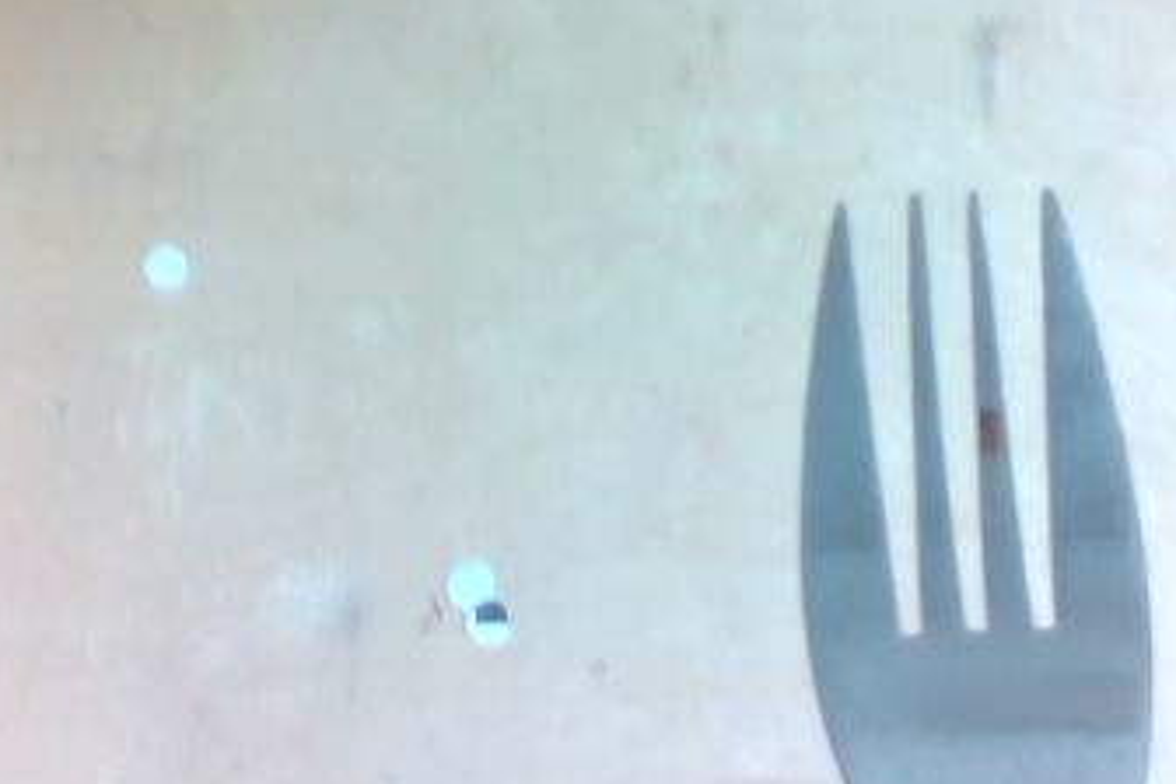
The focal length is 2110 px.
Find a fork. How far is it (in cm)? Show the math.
Location: (988, 750)
Edges: (809, 638), (1144, 614)
Apparent size = sqrt((1144 - 809)^2 + (638 - 614)^2) = 336 px
True size: about 6.1 cm
Distance = focal length * true size / apparent size = 2110 * 6.1 / 336 = 38.3 cm
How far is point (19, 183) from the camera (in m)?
0.405
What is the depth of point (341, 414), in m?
0.398
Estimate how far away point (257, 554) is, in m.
0.395
